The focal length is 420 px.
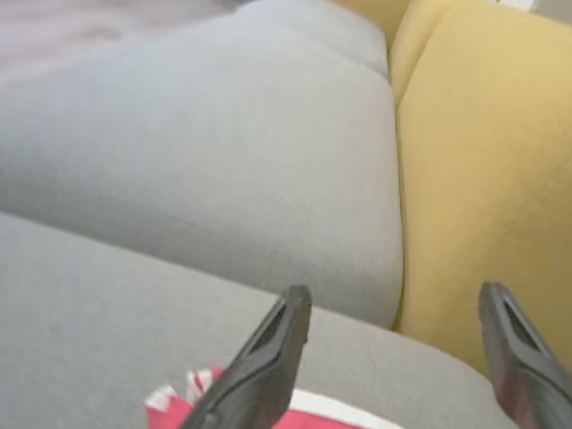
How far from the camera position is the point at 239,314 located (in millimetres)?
353

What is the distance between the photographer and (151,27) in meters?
2.10

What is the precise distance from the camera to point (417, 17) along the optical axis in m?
1.65

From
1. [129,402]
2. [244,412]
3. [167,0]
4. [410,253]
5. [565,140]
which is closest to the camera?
[244,412]

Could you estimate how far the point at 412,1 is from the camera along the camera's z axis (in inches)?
86.48

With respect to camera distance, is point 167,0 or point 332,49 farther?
point 167,0

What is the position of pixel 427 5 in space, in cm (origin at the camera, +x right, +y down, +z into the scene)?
(51.3, -76.5, 152.9)

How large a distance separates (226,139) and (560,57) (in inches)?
17.12

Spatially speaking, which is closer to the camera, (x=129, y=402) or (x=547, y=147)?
(x=129, y=402)

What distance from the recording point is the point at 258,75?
856mm

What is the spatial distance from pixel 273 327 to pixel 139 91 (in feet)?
2.04

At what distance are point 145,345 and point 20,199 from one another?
287 millimetres

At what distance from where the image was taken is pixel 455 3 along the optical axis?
1.26m

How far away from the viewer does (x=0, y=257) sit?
339 mm

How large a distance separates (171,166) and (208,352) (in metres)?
0.29

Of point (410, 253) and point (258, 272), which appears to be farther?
point (410, 253)

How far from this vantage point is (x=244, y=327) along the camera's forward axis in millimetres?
341

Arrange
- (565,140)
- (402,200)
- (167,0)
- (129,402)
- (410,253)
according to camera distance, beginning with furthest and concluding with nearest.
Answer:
(167,0), (402,200), (410,253), (565,140), (129,402)

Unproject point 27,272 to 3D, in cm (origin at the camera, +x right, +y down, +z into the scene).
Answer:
(-17.6, 4.2, 33.2)

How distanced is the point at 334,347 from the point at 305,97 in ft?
1.98

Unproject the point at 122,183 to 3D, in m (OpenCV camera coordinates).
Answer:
(-0.172, -0.031, 0.510)

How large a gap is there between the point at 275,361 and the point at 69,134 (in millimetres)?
525

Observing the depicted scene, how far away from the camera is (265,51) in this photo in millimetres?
1010
